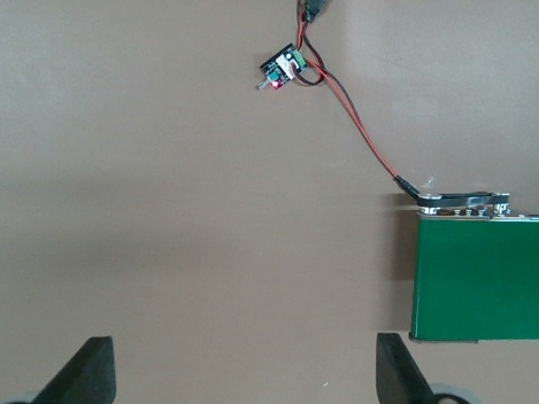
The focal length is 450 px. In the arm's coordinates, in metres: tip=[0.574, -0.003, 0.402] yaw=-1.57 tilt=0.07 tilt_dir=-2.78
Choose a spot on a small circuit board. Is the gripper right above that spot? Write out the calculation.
Small circuit board: at (286, 63)
Going straight down, the gripper lands at: (260, 178)
Error right in the picture ~ 0.035 m
Error up in the picture ~ 0.141 m
Picture right, in the arm's axes = (cos(yaw), sin(yaw)) = (cos(-1.57), sin(-1.57)) = (0.001, -1.000)
Picture up, in the arm's axes = (-sin(yaw), cos(yaw)) = (1.000, 0.001)
Move = error right * picture right + error up * picture up = 0.035 * (0.001, -1.000) + 0.141 * (1.000, 0.001) = (0.141, -0.035) m
Goal = tip + move = (0.574, -0.003) + (0.141, -0.035) = (0.715, -0.038) m
Distance to move = sqrt(0.141**2 + (-0.035)**2) = 0.145 m
Lined up (within 0.02 m)? 0.145 >= 0.02, so no
